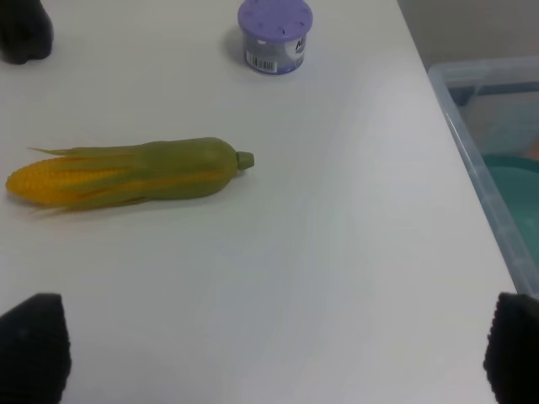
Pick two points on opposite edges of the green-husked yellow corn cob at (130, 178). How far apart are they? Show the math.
True size ≈ 5.0 cm
Edge pixels: (128, 145), (132, 203)
Size in pixels = √((132 - 128)² + (203 - 145)²) = 58 px
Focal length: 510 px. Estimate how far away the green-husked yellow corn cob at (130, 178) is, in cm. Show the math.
Depth = focal length · true size / size in pixels = 510 · 5.0 / 58 = 44.0 cm
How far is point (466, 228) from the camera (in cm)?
43.5
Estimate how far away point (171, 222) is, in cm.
43.2
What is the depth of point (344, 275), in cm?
40.5
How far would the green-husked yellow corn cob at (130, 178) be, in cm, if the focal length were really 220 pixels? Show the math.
Depth = focal length · true size / size in pixels = 220 · 5.0 / 58 = 19.0 cm
